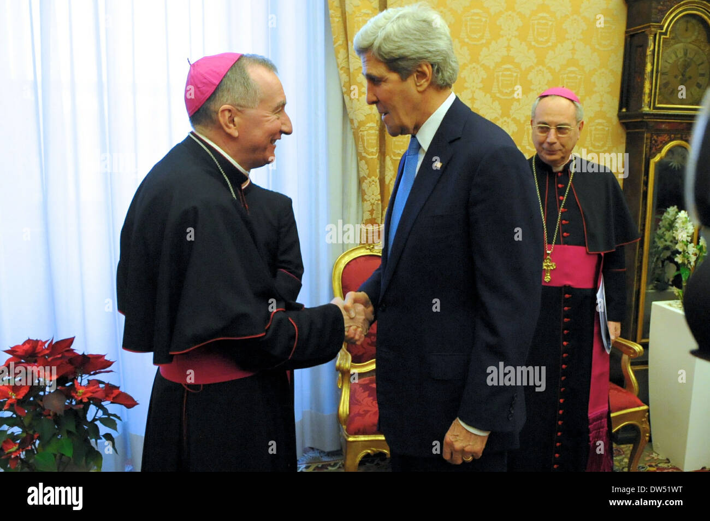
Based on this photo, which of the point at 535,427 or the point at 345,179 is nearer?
the point at 535,427

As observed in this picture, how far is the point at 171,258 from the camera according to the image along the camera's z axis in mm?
1767

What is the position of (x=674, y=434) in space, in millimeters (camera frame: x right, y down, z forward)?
(2017, 1099, 3770)

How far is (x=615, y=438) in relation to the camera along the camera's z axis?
13.4 feet

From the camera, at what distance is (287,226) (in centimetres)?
257

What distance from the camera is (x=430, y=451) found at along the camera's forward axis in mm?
1857

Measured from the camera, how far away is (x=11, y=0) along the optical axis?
319 cm

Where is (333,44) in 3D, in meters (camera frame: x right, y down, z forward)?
(-0.13, -1.33, 3.68)

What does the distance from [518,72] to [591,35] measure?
577 millimetres

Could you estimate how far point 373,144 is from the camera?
3727 millimetres

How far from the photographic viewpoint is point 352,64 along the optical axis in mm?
3605

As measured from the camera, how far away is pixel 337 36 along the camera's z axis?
3.62 metres

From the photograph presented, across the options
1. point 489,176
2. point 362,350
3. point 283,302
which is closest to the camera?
point 489,176

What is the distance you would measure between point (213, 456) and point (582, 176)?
226 cm

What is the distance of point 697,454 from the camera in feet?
12.1

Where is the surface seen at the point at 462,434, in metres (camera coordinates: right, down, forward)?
(0.31, 0.51, 1.73)

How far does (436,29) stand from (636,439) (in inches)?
108

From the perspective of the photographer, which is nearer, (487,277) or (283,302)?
(487,277)

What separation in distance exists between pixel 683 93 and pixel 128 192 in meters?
3.60

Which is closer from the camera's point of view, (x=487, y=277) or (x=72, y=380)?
(x=487, y=277)

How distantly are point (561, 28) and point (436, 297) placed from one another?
296 centimetres

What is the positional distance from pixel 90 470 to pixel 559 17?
3800 mm

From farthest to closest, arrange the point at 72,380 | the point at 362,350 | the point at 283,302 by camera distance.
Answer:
the point at 362,350, the point at 72,380, the point at 283,302
